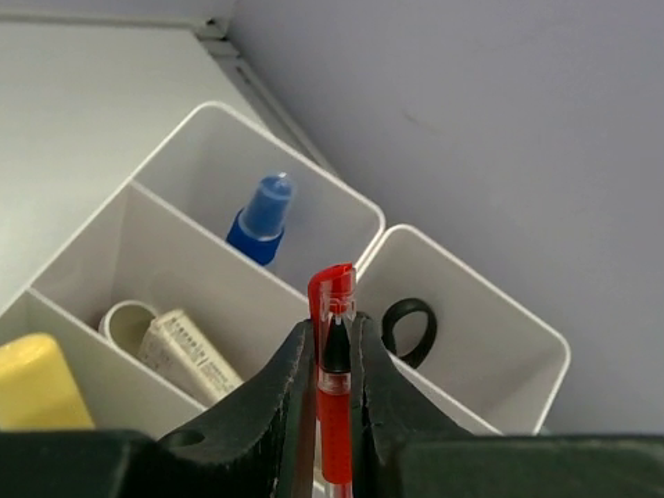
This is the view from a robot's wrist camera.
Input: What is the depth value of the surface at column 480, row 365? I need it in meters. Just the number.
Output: 0.252
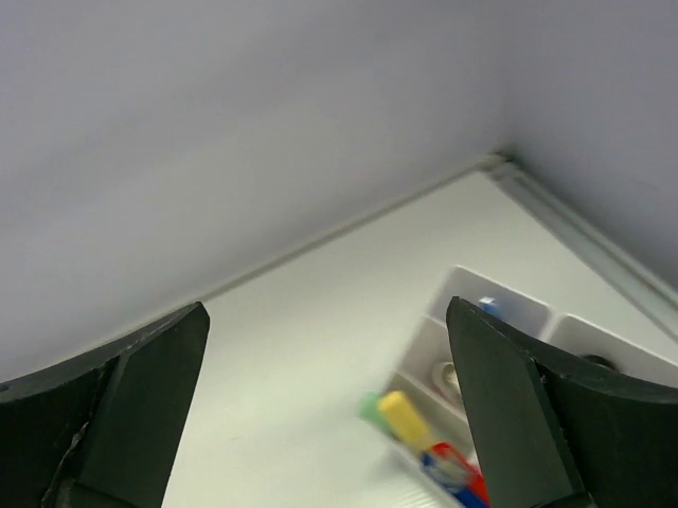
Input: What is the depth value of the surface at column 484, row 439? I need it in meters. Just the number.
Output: 0.114
